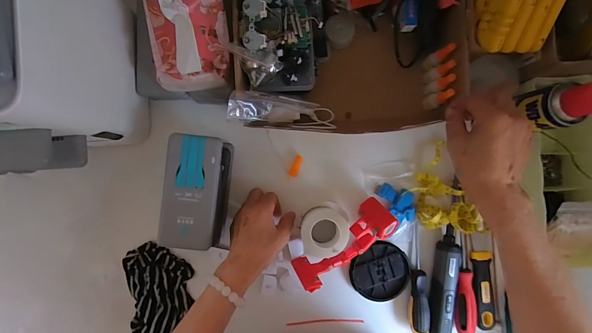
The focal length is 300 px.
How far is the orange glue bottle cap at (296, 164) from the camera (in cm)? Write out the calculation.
Opposite edges: (301, 156), (291, 176)
Real size across the line of sight: about 3.6 cm
Apparent size = sqrt((301 - 291)^2 + (176 - 156)^2) = 22 px
Depth = focal length * real size / apparent size = 300 * 3.6 / 22 = 49.1 cm
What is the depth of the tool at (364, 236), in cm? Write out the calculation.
Opposite edges: (300, 281), (388, 210)
Real size across the line of sight: about 16.4 cm
Apparent size = sqrt((388 - 300)^2 + (281 - 210)^2) = 113 px
Depth = focal length * real size / apparent size = 300 * 16.4 / 113 = 43.5 cm
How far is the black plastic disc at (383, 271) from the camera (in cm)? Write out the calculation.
Opposite edges: (379, 240), (379, 302)
Real size across the line of sight: about 9.5 cm
Apparent size = 302 - 240 = 62 px
Depth = focal length * real size / apparent size = 300 * 9.5 / 62 = 46.0 cm
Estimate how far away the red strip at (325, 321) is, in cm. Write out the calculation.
Opposite edges: (287, 323), (363, 320)
Real size across the line of sight: about 11.9 cm
Apparent size = sqrt((363 - 287)^2 + (323 - 320)^2) = 76 px
Depth = focal length * real size / apparent size = 300 * 11.9 / 76 = 47.0 cm
